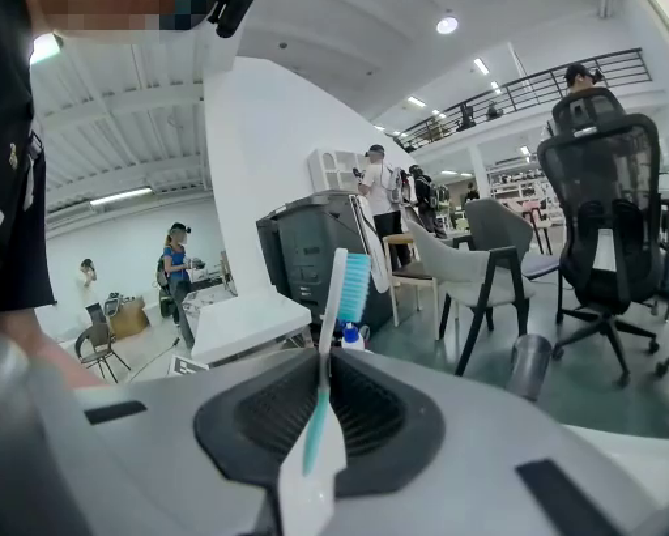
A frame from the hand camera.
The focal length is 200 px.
**Question:** Given pixel (244, 280) and pixel (485, 255), return the one closer to the camera.
**Answer:** The nearer one is pixel (485, 255).

**Question:** Tell me which of the toothbrush at (345, 280) and pixel (154, 296) is more distant from the lens.
**Answer:** Pixel (154, 296) is the farther one.

**Question:** Looking from the camera, how much further away is pixel (200, 201) than pixel (267, 207)? Answer in feet. Round it.
**Answer:** I'd say 5 ft.

**Question:** Can you tell if pixel (306, 175) is more than 20 ft away from the camera?
**Answer:** nope

